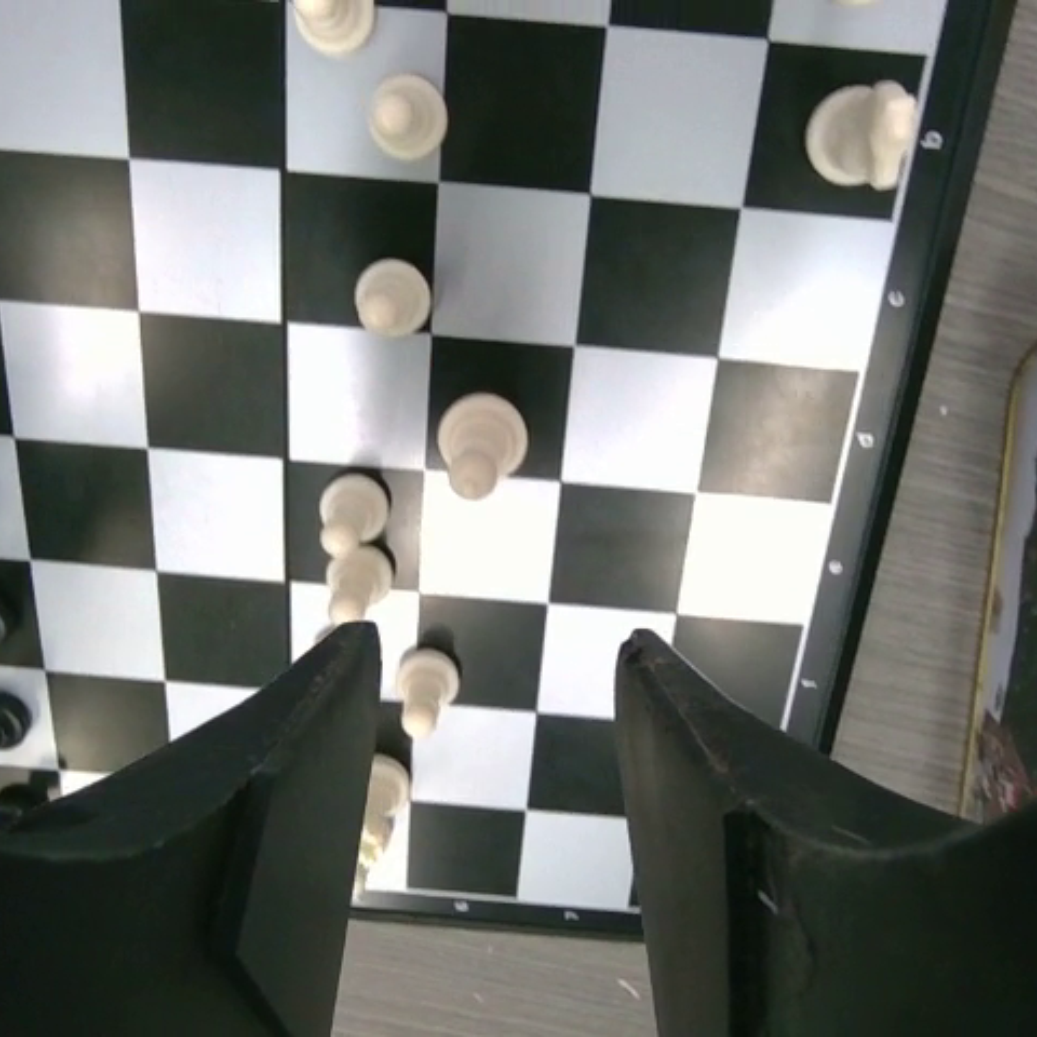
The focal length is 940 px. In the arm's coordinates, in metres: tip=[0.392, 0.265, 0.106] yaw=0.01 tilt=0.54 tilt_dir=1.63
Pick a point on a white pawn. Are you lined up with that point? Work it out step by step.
White pawn: pixel (478, 426)
Going straight down, the gripper lands at: (505, 503)
Error right in the image ≈ -0.005 m
Error up in the image ≈ 0.020 m
Image right, in the arm's axes = (cos(yaw), sin(yaw)) = (cos(0.01), sin(0.01)) = (1.000, 0.010)
Image up, in the arm's axes = (-sin(yaw), cos(yaw)) = (-0.010, 1.000)
Move = error right × image right + error up × image up = -0.005 × (1.000, 0.010) + 0.020 × (-0.010, 1.000) = (-0.005, 0.020) m
Goal = tip + move = (0.392, 0.265) + (-0.005, 0.020) = (0.387, 0.285) m
Length of the move = √((-0.005)² + 0.020²) = 0.021 m
Lined up (within 0.02 m)? 0.021 ≥ 0.02, so no
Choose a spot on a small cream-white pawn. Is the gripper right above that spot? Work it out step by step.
Small cream-white pawn: pixel (860, 128)
Going straight down, the gripper lands at: (505, 503)
Error right in the image ≈ 0.067 m
Error up in the image ≈ 0.079 m
Image right, in the arm's axes = (cos(yaw), sin(yaw)) = (cos(0.01), sin(0.01)) = (1.000, 0.010)
Image up, in the arm's axes = (-sin(yaw), cos(yaw)) = (-0.010, 1.000)
Move = error right × image right + error up × image up = 0.067 × (1.000, 0.010) + 0.079 × (-0.010, 1.000) = (0.066, 0.080) m
Goal = tip + move = (0.392, 0.265) + (0.066, 0.080) = (0.458, 0.345) m
Length of the move = √(0.066² + 0.080²) = 0.104 m
Lined up (within 0.02 m)? 0.104 ≥ 0.02, so no
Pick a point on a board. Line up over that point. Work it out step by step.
Board: pixel (690, 297)
Going straight down, the gripper lands at: (505, 503)
Error right in the image ≈ 0.040 m
Error up in the image ≈ 0.047 m
Image right, in the arm's axes = (cos(yaw), sin(yaw)) = (cos(0.01), sin(0.01)) = (1.000, 0.010)
Image up, in the arm's axes = (-sin(yaw), cos(yaw)) = (-0.010, 1.000)
Move = error right × image right + error up × image up = 0.040 × (1.000, 0.010) + 0.047 × (-0.010, 1.000) = (0.040, 0.047) m
Goal = tip + move = (0.392, 0.265) + (0.040, 0.047) = (0.432, 0.312) m
Length of the move = √(0.040² + 0.047²) = 0.062 m
Lined up to begin with (within 0.02 m)? 0.062 ≥ 0.02, so no
